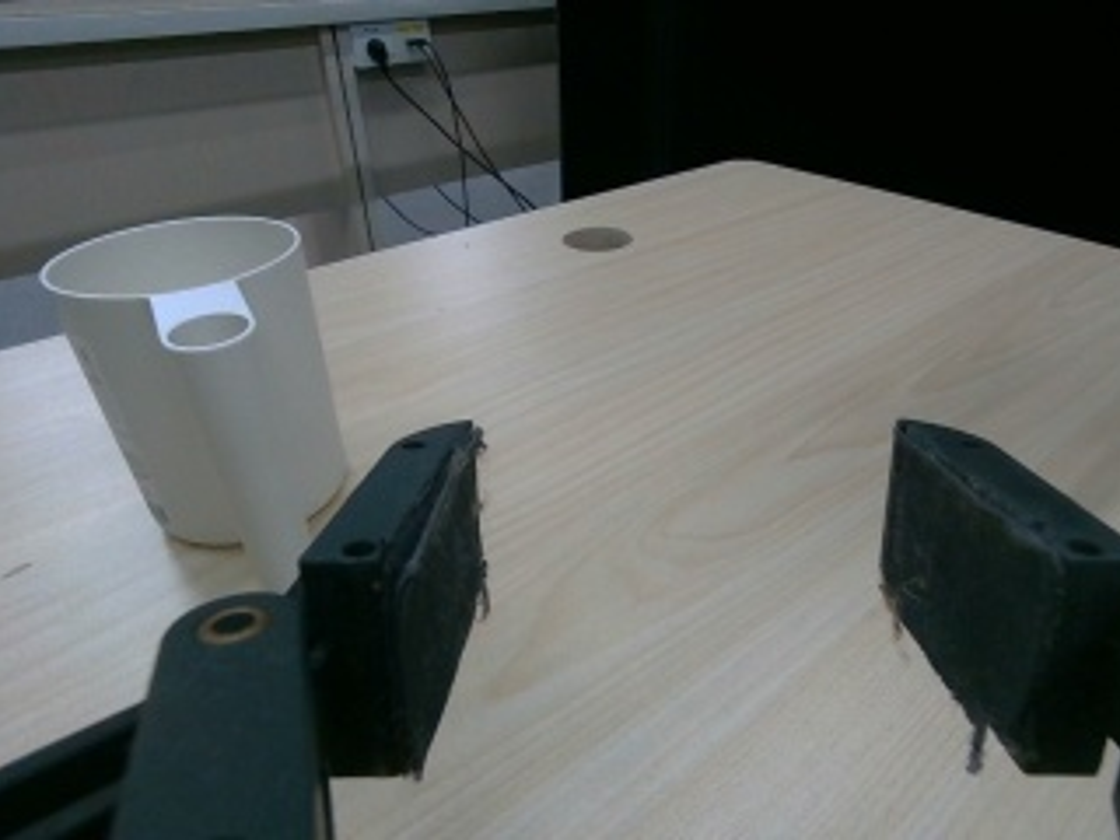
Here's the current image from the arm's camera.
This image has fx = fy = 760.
What would a ruler say the white cup is, lengthwise (centimetres)? Format: JSON
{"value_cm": 11.7}
From this vantage point, how far off is the white cup (centimetres)? Format: JSON
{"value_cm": 19.1}
